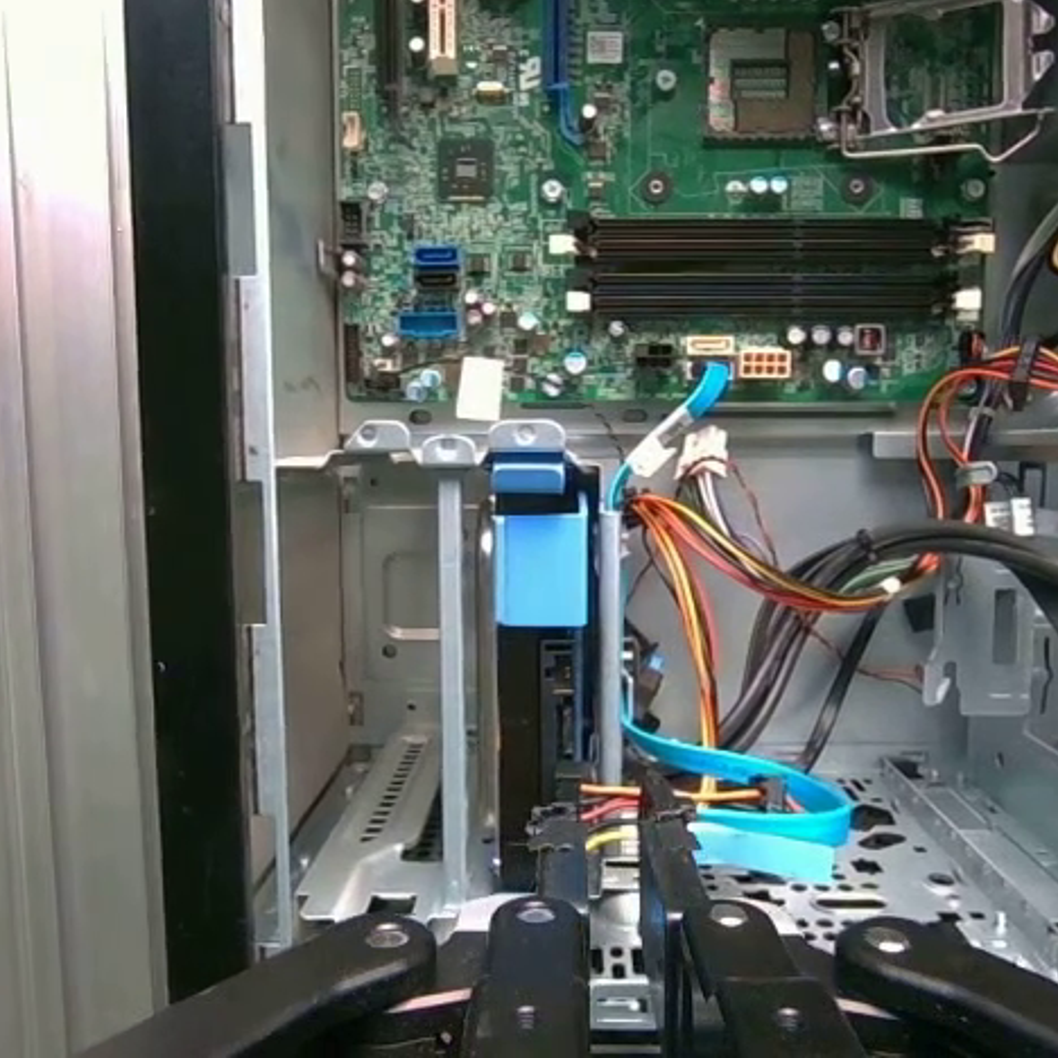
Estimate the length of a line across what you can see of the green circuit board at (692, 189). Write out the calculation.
True size ≈ 24.6 cm
Edges: (340, 189), (986, 189)
Size in pixels = 986 − 340 = 646 px
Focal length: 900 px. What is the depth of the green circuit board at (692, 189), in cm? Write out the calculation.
Depth = focal length × true size / size in pixels = 900 × 24.6 / 646 = 34.3 cm
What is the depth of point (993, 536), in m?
0.277
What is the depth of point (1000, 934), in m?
0.247
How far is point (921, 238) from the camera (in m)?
0.333
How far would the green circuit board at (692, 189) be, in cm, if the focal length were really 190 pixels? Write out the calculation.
Depth = focal length × true size / size in pixels = 190 × 24.6 / 646 = 7.2 cm
